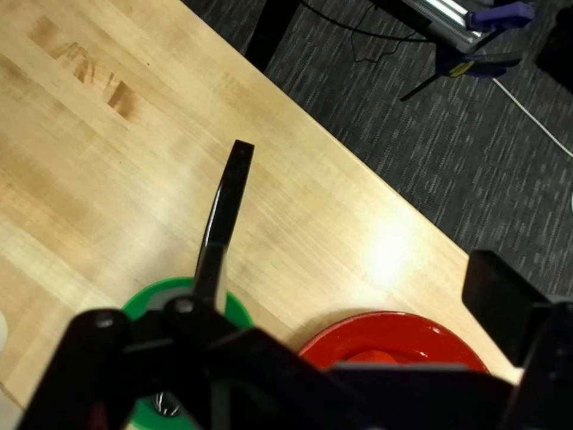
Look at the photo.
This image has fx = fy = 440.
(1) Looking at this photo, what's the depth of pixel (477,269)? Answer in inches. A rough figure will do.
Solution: roughly 6 inches
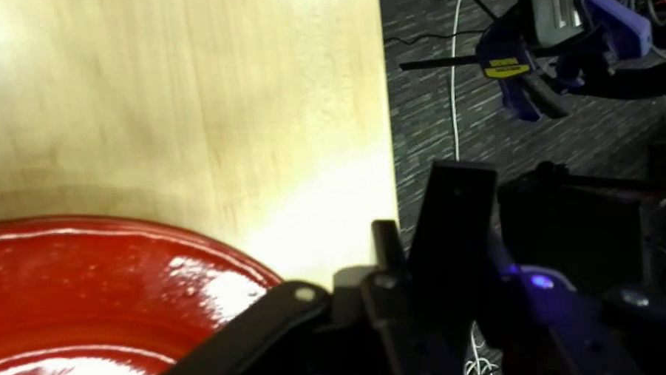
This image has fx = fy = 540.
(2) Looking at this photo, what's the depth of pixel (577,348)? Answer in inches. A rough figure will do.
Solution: roughly 4 inches
